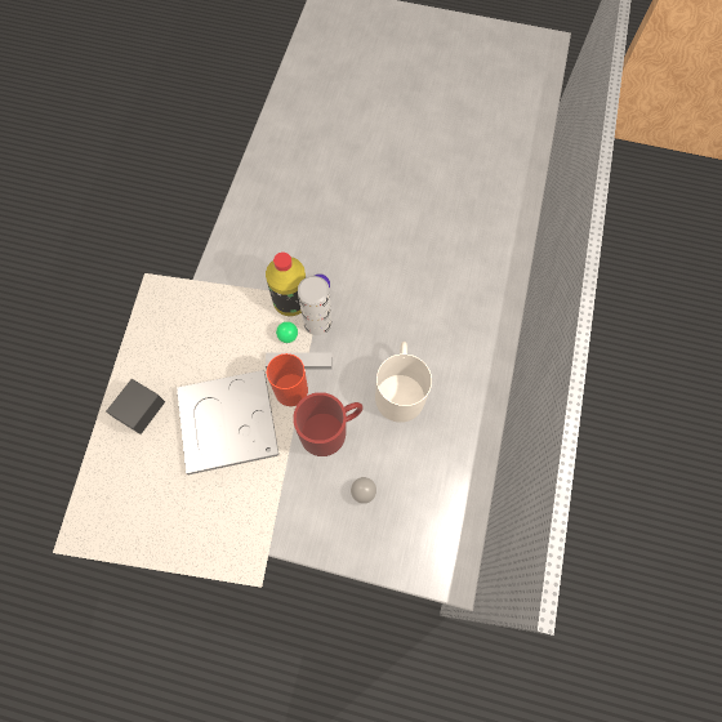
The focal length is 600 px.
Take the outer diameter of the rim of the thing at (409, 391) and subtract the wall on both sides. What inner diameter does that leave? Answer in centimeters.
8.8
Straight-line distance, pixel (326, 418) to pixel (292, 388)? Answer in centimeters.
10.8
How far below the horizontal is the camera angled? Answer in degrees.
68
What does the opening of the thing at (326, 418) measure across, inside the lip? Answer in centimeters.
7.5
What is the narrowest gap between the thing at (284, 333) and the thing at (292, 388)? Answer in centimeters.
5.6
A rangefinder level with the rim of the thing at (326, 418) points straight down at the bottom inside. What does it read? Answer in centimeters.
9.6
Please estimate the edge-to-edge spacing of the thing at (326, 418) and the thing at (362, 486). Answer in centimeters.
6.1
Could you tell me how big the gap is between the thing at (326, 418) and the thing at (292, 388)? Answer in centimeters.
2.5
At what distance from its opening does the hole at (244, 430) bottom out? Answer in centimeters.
0.6
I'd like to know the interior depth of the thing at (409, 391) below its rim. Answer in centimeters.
9.5
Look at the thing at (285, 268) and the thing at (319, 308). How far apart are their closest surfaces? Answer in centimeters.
1.0
